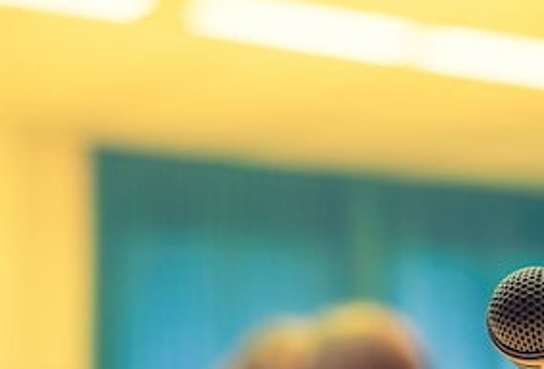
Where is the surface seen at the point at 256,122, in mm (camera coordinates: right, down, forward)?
(-84, -344, 7301)

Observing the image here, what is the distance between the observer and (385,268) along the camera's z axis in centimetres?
893

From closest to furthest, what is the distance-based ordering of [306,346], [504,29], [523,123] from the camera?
[306,346], [504,29], [523,123]

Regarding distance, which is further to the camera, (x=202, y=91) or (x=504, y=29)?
(x=202, y=91)

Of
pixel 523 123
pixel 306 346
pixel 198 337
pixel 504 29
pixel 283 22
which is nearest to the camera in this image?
pixel 306 346

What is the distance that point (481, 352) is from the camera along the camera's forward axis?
29.5ft

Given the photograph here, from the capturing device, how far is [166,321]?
26.4 ft

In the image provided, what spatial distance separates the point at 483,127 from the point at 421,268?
83.9 inches

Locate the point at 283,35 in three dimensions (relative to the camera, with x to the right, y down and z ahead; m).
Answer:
(0.05, -0.64, 5.69)

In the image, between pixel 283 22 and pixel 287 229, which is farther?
pixel 287 229

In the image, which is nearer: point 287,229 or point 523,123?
point 523,123

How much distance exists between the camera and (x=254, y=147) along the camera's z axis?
7.86 meters

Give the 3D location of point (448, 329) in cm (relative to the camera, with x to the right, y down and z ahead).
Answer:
(121, 99, 892)

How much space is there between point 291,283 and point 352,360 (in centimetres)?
638

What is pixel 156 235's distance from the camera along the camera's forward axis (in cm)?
812

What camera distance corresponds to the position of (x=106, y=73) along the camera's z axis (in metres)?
6.45

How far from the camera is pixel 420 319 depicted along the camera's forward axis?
29.0 ft

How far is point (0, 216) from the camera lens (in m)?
7.48

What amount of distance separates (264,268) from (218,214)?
1.59ft

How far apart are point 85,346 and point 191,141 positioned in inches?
53.9

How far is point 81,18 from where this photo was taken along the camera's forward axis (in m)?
5.54

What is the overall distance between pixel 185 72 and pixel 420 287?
324 cm

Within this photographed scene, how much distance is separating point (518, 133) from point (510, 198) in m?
2.44
